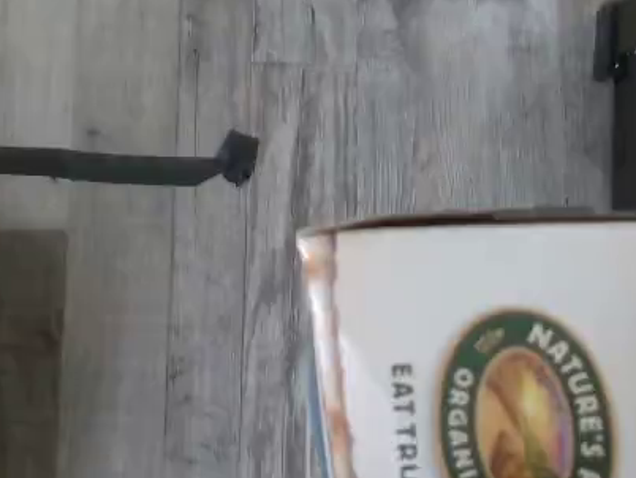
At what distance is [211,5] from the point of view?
2.057 feet

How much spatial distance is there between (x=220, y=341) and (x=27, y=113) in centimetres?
19.5

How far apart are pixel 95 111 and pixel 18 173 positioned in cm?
6.4

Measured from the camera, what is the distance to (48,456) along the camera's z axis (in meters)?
0.603

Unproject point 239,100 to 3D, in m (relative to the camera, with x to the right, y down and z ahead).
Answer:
(-0.051, -0.091, 0.621)

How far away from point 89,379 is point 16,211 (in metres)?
0.118

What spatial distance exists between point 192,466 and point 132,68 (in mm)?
257

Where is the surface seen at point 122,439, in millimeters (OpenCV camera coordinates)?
(-122, 125, 603)

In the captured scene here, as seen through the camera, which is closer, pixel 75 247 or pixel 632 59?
pixel 632 59

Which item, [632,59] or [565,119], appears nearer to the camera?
[632,59]

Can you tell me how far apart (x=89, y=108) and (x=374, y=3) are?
0.199m

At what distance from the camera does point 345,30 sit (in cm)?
62.4

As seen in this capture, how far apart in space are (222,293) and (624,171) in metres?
0.262

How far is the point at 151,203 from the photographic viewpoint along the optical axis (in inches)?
24.25

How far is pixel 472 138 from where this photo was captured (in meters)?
0.618

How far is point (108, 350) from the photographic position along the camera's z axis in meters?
0.608

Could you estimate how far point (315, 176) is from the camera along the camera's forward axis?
61.6cm

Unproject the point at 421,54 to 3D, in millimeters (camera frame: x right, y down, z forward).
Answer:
(68, -121, 623)

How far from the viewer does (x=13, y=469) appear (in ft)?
1.979

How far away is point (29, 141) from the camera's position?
622 millimetres
